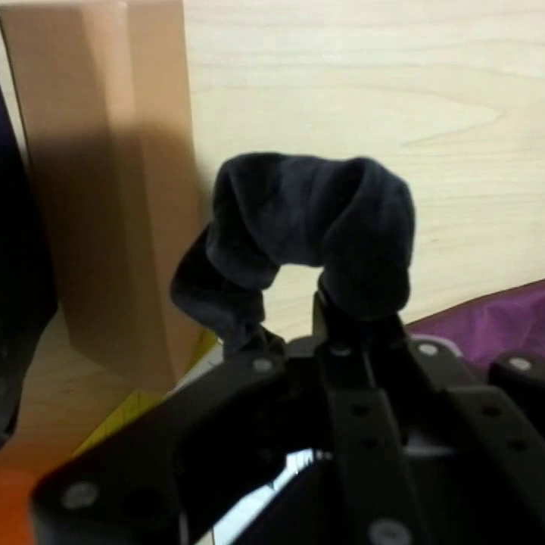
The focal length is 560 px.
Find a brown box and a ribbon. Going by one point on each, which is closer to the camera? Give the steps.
Brown box: pixel (115, 189), depth ≈ 20.6 cm
Ribbon: pixel (297, 203), depth ≈ 13.4 cm
Comparison: 13.4 < 20.6
Closer to the camera: ribbon
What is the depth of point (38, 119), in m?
0.219
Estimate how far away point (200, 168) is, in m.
0.271
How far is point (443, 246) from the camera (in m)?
0.320
